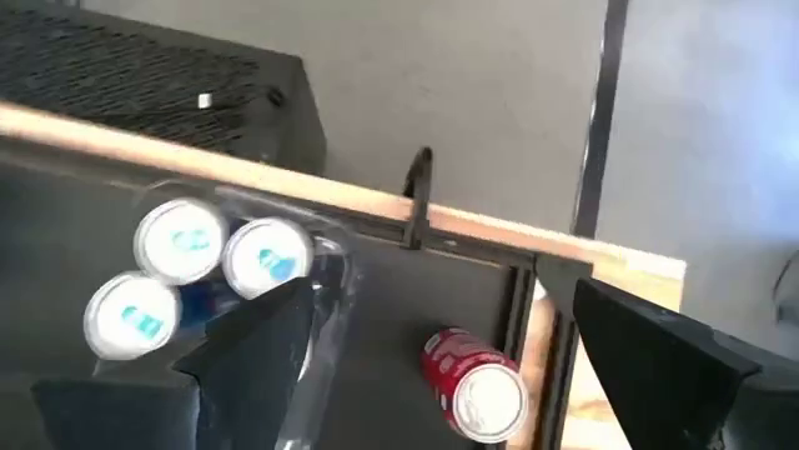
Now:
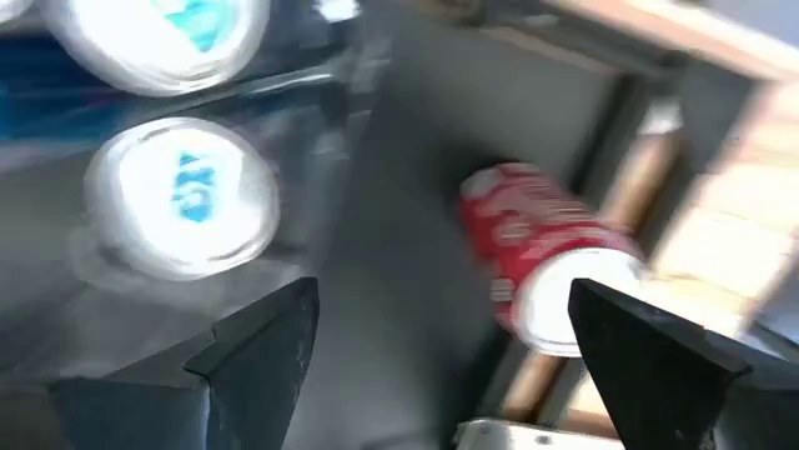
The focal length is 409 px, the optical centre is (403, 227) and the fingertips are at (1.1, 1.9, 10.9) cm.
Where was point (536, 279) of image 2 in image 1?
[460, 390]
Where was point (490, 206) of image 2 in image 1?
[436, 355]
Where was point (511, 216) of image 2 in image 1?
[446, 357]
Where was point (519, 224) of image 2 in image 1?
[450, 360]
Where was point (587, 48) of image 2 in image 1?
[484, 255]
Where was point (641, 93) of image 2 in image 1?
[522, 278]
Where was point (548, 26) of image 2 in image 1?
[456, 246]
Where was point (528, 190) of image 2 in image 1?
[456, 340]
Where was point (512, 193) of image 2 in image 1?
[448, 343]
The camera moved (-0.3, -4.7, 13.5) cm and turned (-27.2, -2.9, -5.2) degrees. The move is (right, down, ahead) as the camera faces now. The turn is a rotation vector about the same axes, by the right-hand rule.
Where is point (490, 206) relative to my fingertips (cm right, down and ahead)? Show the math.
Match in image 1: (436, 355)
Lens distortion: small
With the camera's turn undone = (436, 355) rotated by (27.2, 2.9, 5.2) degrees = (453, 160)
Shift in y = 160 − 206 = -46 px
Pixels from centre = 160 − 227 = -67 px
Depth = (focal length × move down − pixels from centre × move ahead) / shift = (409 × (-4.7) − (-67) × 13.5) / (-46) = (-1922.3 − (-904.5)) / (-46) = -1017.8 / (-46) = 22.1 cm
Right of the camera = (x − centre x) × depth / focal length = (490 − 403) × 22.1 / 409 = 4.7 cm
Down from the camera = (y − centre y) × depth / focal length = (206 − 227) × 22.1 / 409 = -1.1 cm
Offset = (right, down, depth) − fingertips = (4.7, -1.1, 22.1) − (1.1, 1.9, 10.9) = (3.6, -3.0, 11.2) cm
Between the fingers? no
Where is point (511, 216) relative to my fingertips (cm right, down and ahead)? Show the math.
Match in image 1: (446, 357)
Lens distortion: small
With the camera's turn undone = (446, 357) rotated by (27.2, 2.9, 5.2) degrees = (463, 163)
Shift in y = 163 − 216 = -53 px
Pixels from centre = 163 − 227 = -64 px
Depth = (focal length × move down − pixels from centre × move ahead) / shift = (409 × (-4.7) − (-64) × 13.5) / (-53) = (-1922.3 − (-864)) / (-53) = -1058.3 / (-53) = 20.0 cm
Right of the camera = (x − centre x) × depth / focal length = (511 − 403) × 20.0 / 409 = 5.3 cm
Down from the camera = (y − centre y) × depth / focal length = (216 − 227) × 20.0 / 409 = -0.5 cm
Offset = (right, down, depth) − fingertips = (5.3, -0.5, 20.0) − (1.1, 1.9, 10.9) = (4.2, -2.4, 9.1) cm
Between the fingers? no
